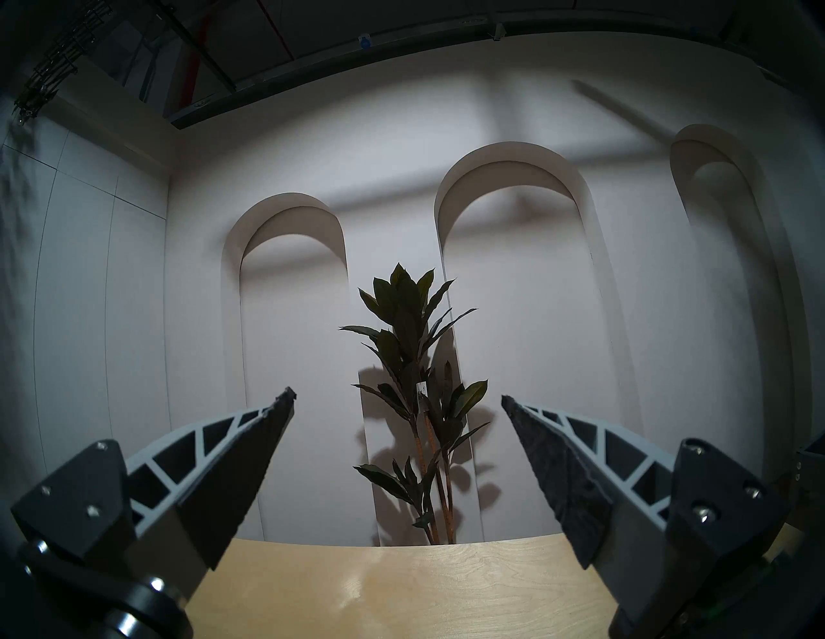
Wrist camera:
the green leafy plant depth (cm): 134.8
